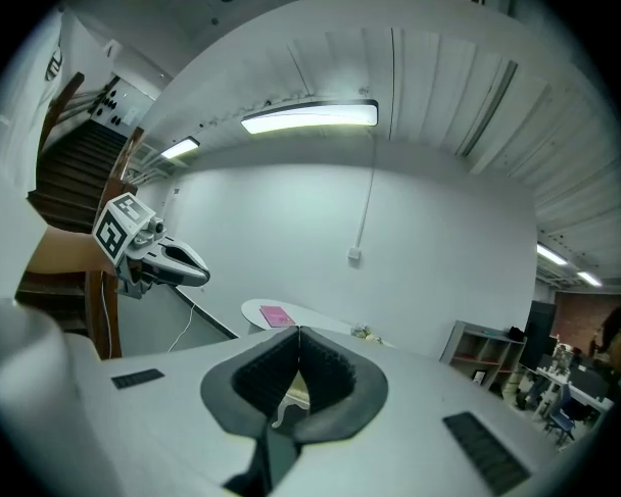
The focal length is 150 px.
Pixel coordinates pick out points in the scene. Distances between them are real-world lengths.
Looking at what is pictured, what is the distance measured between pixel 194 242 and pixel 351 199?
2.116m

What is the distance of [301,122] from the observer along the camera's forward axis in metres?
1.009

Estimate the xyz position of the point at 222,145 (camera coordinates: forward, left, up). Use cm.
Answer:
(189.6, 133.7, 159.0)

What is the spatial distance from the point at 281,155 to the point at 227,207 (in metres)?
0.911

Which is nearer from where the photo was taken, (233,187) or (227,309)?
(227,309)

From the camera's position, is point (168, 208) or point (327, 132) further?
point (168, 208)

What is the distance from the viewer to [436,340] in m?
0.929

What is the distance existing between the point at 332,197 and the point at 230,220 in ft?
3.963

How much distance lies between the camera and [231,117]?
1.327 m

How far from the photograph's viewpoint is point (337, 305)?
48.13 inches

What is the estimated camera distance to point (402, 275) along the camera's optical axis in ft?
3.612

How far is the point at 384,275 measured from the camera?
3.756 ft

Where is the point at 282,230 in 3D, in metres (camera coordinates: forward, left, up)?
(1.459, 0.270, 0.178)

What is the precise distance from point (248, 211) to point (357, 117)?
1363mm

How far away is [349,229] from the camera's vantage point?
1.276 metres

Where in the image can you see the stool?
(293, 393)

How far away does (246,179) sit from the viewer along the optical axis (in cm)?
170.5

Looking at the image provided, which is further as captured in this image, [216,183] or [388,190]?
[216,183]
